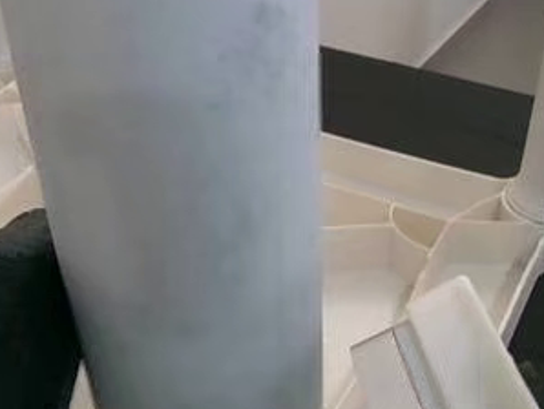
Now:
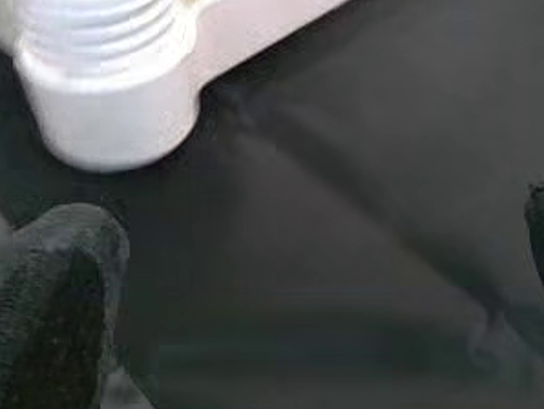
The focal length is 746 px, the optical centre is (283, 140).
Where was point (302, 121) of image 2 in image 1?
out of view
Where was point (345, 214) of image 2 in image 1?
out of view
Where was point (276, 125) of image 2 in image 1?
out of view
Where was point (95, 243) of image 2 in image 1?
on the gripper
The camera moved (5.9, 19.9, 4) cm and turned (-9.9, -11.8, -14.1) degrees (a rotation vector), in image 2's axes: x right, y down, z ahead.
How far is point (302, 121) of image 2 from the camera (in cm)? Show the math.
Match in image 1: out of view, so can't triangulate
Depth: about 27.5 cm
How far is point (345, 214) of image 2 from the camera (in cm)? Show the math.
Match in image 1: out of view, so can't triangulate
Depth: about 24.5 cm
